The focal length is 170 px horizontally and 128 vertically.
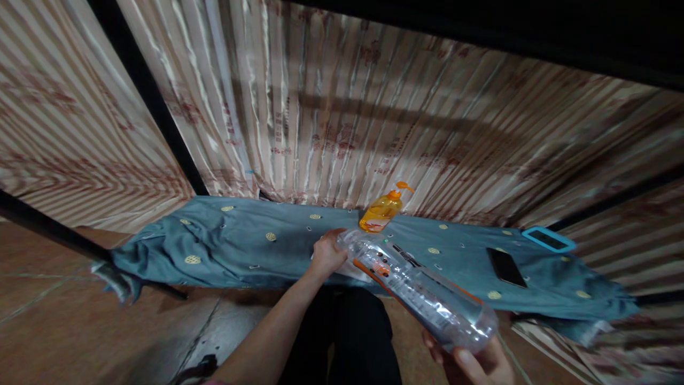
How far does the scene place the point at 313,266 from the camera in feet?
1.079

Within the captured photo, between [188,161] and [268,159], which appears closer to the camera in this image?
[188,161]

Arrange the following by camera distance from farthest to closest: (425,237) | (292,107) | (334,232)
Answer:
(292,107)
(425,237)
(334,232)

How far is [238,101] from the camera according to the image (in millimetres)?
728

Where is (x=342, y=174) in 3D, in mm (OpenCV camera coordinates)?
(33, -163, 959)

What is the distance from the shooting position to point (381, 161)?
89.5 cm

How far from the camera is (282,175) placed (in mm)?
992

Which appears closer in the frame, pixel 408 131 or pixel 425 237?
pixel 425 237

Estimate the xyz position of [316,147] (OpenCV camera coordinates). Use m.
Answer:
(-0.099, -0.330, 0.868)

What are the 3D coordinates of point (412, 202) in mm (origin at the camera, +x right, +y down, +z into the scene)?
(464, 48, 1037)

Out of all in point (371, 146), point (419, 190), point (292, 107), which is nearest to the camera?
point (292, 107)

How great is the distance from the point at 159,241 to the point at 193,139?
78.7cm

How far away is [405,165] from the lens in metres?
0.928

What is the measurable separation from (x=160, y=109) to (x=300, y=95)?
49.5 cm

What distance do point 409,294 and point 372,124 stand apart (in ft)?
2.719

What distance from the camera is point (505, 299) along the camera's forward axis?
498 mm

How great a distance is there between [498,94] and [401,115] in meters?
0.375

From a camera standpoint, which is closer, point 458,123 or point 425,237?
point 425,237

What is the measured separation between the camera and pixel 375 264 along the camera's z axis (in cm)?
25.8

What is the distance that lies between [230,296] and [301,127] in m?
1.041

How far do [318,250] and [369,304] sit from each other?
240mm

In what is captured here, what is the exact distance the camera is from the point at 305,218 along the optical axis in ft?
2.072

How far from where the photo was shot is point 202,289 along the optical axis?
29.30 inches
